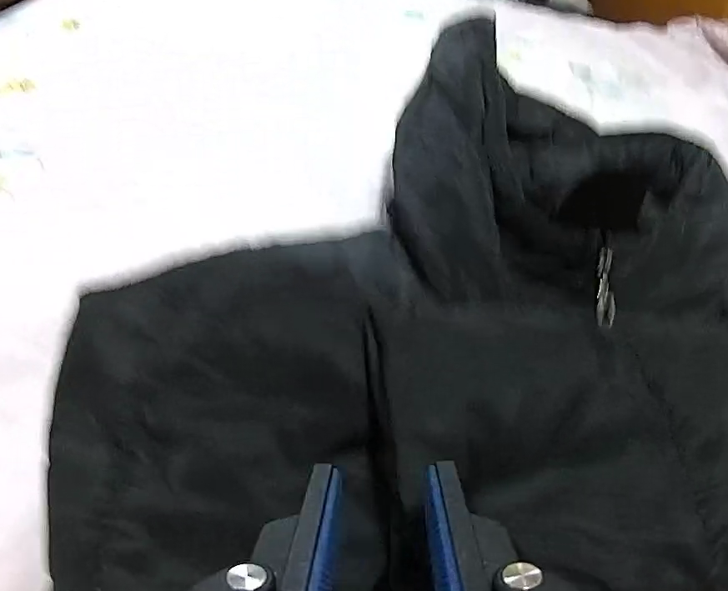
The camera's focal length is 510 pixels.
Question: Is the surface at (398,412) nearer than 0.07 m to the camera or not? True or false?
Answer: false

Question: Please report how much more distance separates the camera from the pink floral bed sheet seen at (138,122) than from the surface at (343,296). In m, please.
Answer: 0.175 m

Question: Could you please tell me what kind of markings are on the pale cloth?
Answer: Faint, scattered yellow and bluish-green markings

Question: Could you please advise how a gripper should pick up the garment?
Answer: Gently pinch a fold of the fabric and lift slowly, keeping clear of the metal zip pull.

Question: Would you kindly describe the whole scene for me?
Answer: A black jacket with a raised collar and a zip is laid out on a pale cloth. The two jaws of a gripper reach in from the bottom edge, over the jacket. A small patch of brown shows in the top right corner.

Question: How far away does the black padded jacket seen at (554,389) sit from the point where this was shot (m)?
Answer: 0.172 m

